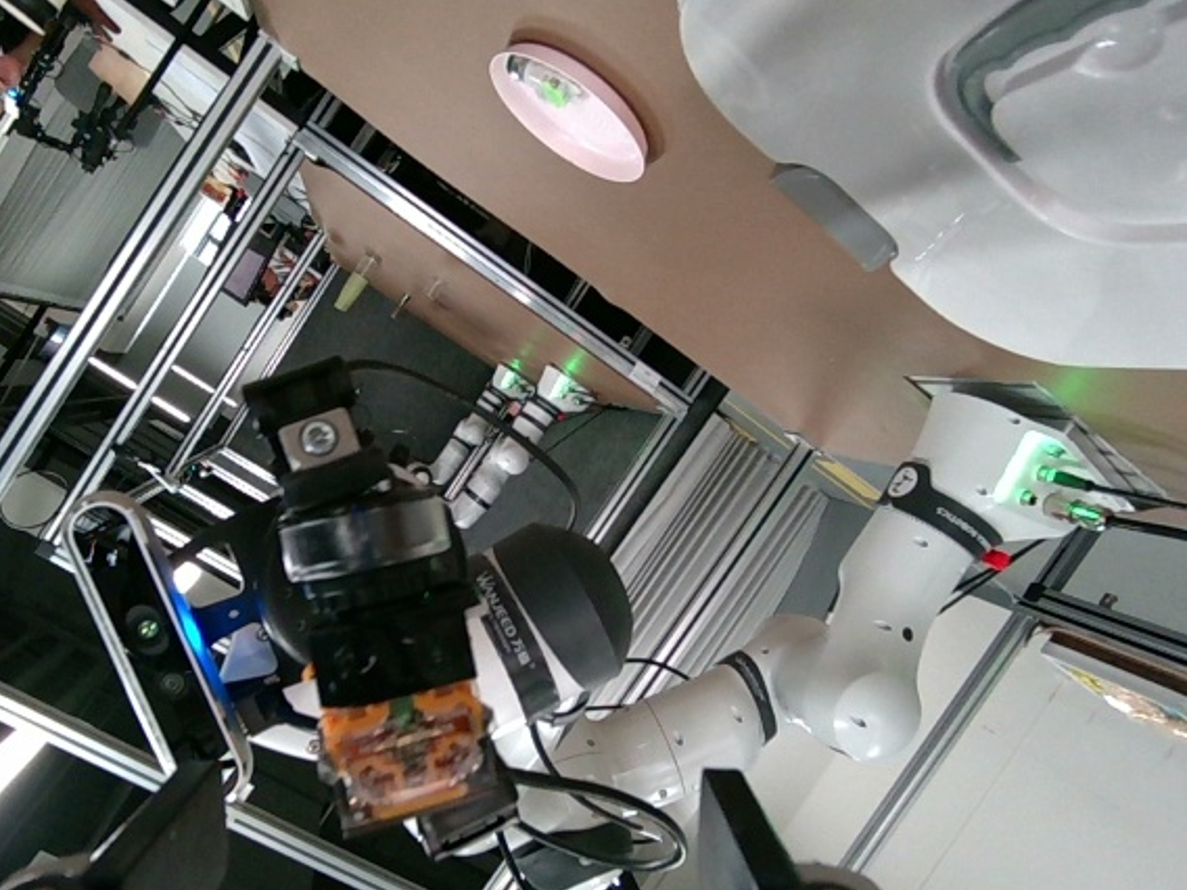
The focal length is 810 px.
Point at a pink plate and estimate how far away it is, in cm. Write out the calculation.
Position in the image: (569, 107)
Edges: (504, 52), (643, 171)
Size in the image = √((643 − 504)² + (171 − 52)²) = 183 px
Actual size ≈ 17.8 cm
Depth = focal length × actual size / size in the image = 810 × 17.8 / 183 = 78.8 cm
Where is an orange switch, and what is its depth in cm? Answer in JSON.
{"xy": [400, 755], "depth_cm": 24.0}
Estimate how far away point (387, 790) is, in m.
0.241
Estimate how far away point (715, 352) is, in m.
1.341
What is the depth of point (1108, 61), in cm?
20.8
